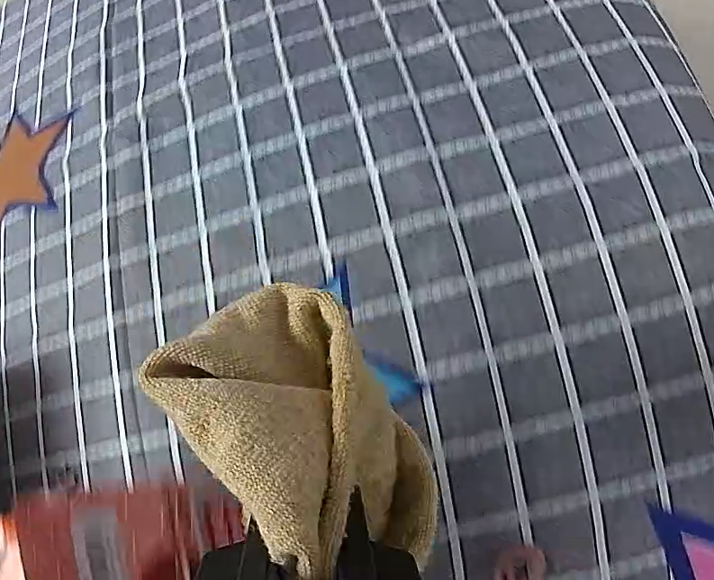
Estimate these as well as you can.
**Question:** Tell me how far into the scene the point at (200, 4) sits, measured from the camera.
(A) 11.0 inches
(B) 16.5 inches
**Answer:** B

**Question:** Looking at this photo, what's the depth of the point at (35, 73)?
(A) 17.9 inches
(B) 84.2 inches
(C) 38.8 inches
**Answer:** A

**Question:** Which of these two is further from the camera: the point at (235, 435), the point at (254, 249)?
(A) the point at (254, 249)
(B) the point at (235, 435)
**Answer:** A

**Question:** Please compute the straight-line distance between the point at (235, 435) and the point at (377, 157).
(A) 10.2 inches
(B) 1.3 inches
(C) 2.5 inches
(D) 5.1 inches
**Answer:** A

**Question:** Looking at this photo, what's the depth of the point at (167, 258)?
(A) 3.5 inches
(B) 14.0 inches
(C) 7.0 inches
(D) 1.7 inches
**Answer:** B

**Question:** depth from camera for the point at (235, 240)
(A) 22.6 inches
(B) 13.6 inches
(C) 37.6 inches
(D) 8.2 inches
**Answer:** B

